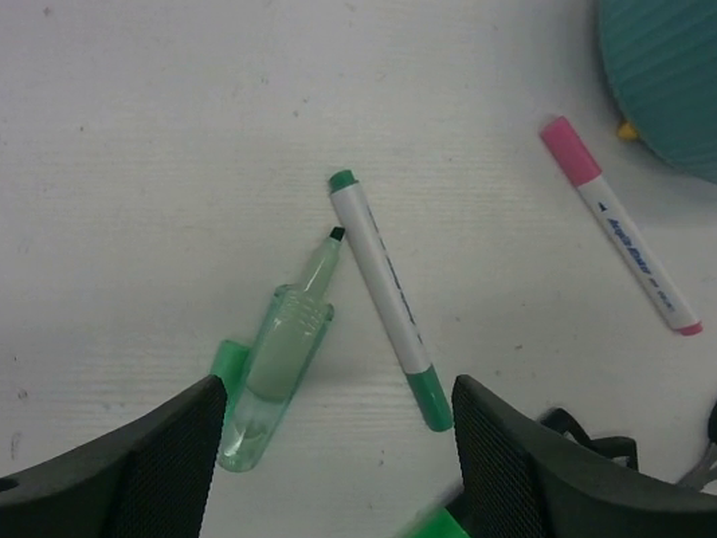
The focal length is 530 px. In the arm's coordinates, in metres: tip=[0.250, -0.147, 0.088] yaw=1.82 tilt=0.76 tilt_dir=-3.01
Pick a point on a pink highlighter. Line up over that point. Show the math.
Pink highlighter: at (575, 160)
Where the gripper would land: (318, 363)
Gap right in the picture: about 0.113 m
Gap up in the picture: about 0.091 m
Picture right, in the arm's axes = (cos(yaw), sin(yaw)) = (cos(1.82), sin(1.82)) = (-0.247, 0.969)
Picture up, in the arm's axes = (-sin(yaw), cos(yaw)) = (-0.969, -0.247)
Move = gap right * picture right + gap up * picture up = 0.113 * (-0.247, 0.969) + 0.091 * (-0.969, -0.247) = (-0.116, 0.087) m
New position = tip + move = (0.250, -0.147) + (-0.116, 0.087) = (0.134, -0.060) m
Distance to move = sqrt((-0.116)^2 + 0.087^2) = 0.145 m
Lined up to begin with (within 0.02 m)? 0.145 >= 0.02, so no
